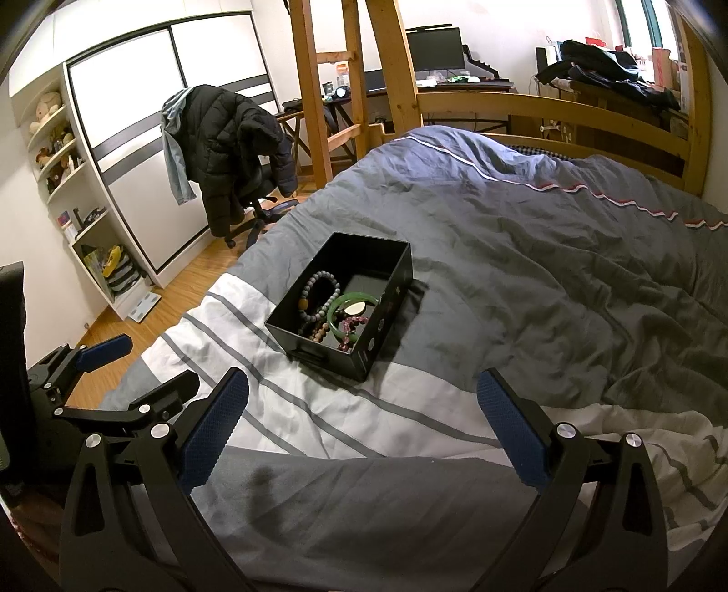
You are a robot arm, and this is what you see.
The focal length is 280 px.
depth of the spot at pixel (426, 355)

12.0 inches, roughly.

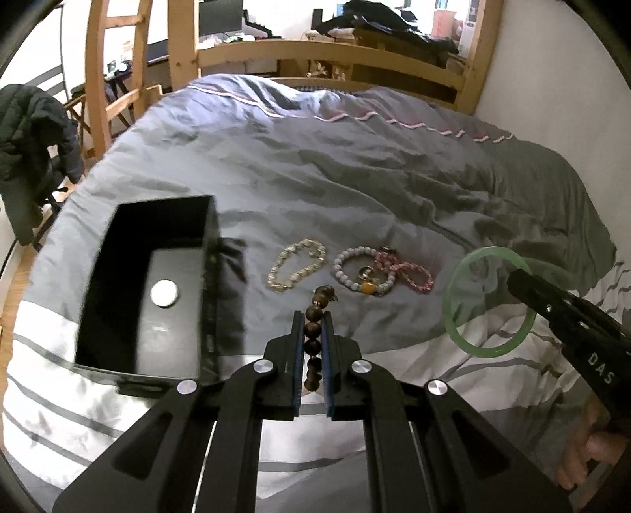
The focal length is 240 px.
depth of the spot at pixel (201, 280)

6.7 inches, roughly.

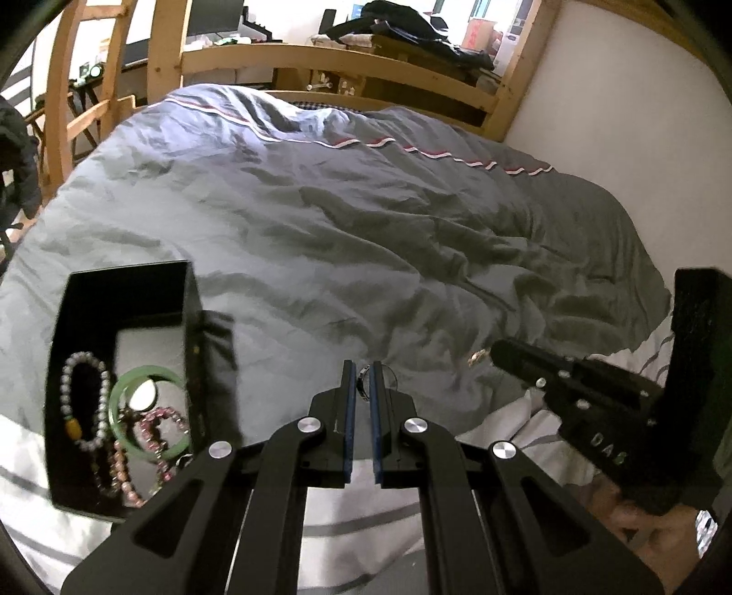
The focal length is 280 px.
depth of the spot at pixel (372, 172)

15.7 inches, roughly.

